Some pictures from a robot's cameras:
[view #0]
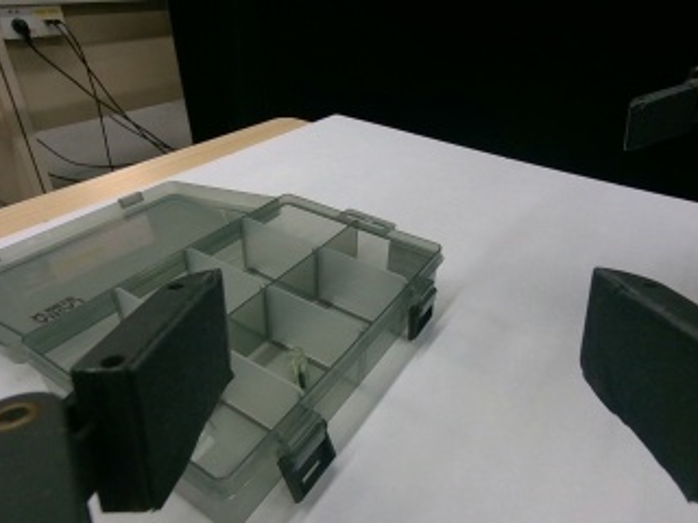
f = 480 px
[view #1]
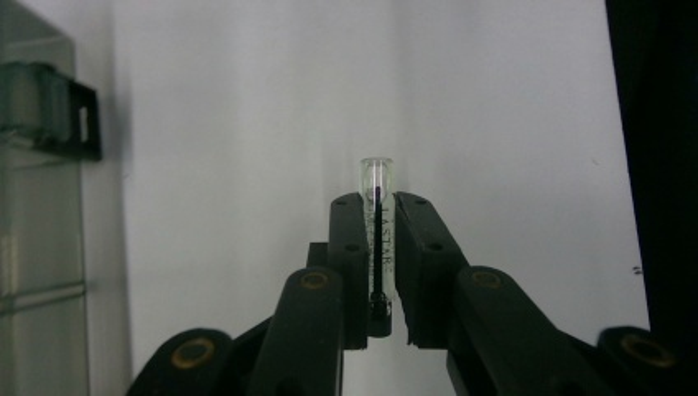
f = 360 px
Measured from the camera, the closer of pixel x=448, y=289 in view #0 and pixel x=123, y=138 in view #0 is pixel x=448, y=289 in view #0.
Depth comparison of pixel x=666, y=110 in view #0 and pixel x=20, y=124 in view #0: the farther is pixel x=20, y=124 in view #0.
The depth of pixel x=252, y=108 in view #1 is 5 inches.
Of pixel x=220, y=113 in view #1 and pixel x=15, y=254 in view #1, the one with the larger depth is pixel x=220, y=113 in view #1.
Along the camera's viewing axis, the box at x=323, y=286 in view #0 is 12 inches out.
